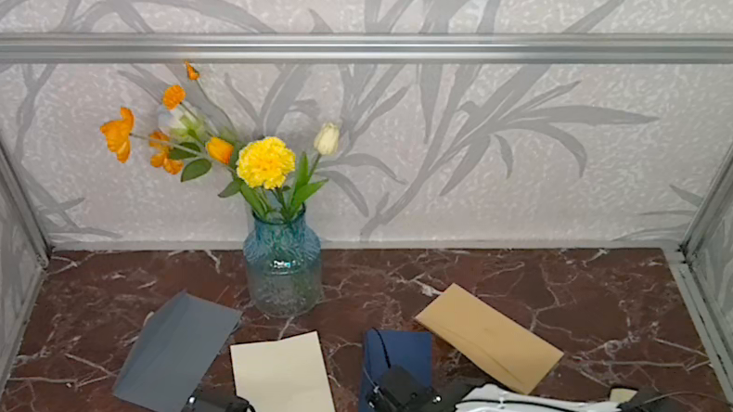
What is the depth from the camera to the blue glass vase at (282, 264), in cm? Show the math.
True size ≈ 12.6 cm
Edge pixels: (241, 264), (322, 264)
Size in the image = 322 − 241 = 81 px
Focal length ≈ 680 px
Depth = focal length × true size ÷ size in the image = 680 × 12.6 ÷ 81 = 105.8 cm
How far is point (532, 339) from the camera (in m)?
1.107
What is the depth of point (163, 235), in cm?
126.0
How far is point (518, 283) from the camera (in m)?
1.184
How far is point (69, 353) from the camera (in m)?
1.089
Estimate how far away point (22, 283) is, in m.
1.227
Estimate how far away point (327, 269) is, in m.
1.196
